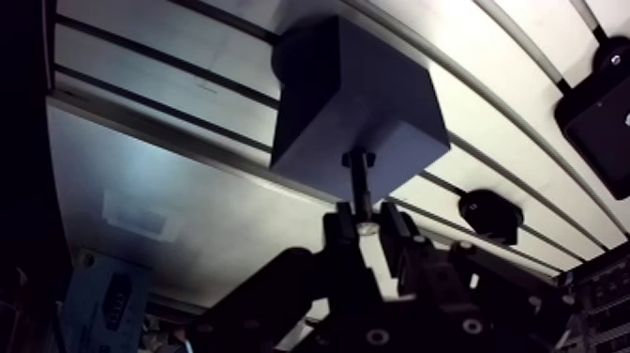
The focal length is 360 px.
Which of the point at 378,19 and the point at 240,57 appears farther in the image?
the point at 240,57

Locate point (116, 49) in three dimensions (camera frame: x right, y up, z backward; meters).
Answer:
(-0.132, 0.093, -0.221)

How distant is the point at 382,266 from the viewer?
471 millimetres

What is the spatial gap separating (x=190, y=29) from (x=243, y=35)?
35 mm

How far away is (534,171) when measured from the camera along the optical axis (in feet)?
0.985

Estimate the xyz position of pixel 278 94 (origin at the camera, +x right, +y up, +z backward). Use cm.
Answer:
(-1.6, 6.1, -25.4)

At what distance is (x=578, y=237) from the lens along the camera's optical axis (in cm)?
41.4

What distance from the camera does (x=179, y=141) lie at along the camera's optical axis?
29.3cm

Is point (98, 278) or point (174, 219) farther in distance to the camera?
point (98, 278)

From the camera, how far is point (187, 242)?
44.0cm

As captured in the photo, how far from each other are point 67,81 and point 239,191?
189 millimetres

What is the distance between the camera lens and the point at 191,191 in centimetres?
34.3

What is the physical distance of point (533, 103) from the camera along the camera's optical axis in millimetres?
234

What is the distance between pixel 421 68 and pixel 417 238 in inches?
5.15

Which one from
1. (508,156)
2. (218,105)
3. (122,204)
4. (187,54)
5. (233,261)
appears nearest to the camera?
(187,54)

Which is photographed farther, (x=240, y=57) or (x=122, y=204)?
(x=122, y=204)

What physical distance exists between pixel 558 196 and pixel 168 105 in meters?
0.409

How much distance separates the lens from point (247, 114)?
0.890ft

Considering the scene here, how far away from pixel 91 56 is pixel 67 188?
0.662ft

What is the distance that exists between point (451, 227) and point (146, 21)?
37.4cm

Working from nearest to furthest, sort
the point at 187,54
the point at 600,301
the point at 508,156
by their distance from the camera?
1. the point at 187,54
2. the point at 508,156
3. the point at 600,301

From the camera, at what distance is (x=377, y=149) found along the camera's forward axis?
189 millimetres

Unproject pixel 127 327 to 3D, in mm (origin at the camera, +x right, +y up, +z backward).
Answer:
(-265, -224, -470)
